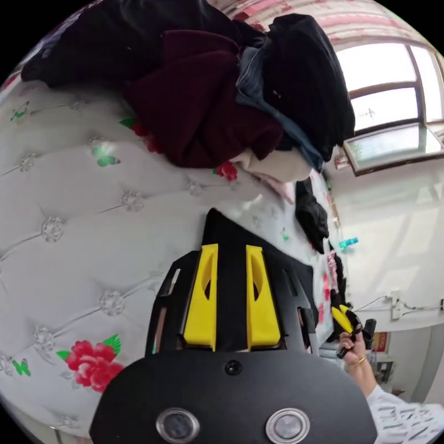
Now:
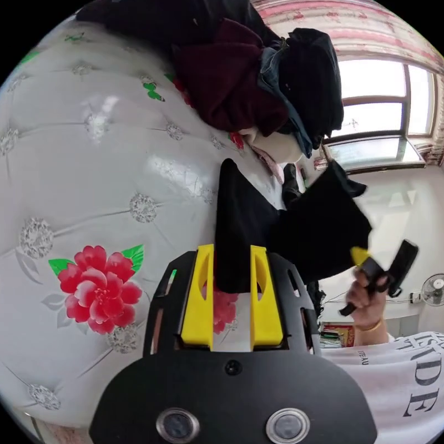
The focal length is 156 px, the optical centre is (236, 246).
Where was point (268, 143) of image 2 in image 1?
[268, 164]
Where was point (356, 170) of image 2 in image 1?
[381, 166]
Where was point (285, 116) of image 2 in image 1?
[279, 132]
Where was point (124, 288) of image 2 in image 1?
[111, 365]
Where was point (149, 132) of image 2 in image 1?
[104, 216]
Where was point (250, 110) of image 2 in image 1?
[231, 136]
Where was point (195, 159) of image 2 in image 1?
[164, 225]
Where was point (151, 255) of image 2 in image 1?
[128, 340]
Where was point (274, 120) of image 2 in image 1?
[266, 140]
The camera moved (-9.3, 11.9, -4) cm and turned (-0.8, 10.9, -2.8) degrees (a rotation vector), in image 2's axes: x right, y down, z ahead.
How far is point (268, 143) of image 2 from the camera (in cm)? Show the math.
In image 1: (268, 164)
Lens distortion: too large to triangulate
Depth by eye ≈ 49.3 cm
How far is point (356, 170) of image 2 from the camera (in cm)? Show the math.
In image 1: (381, 166)
Lens distortion: too large to triangulate
Depth by eye ≈ 159.9 cm
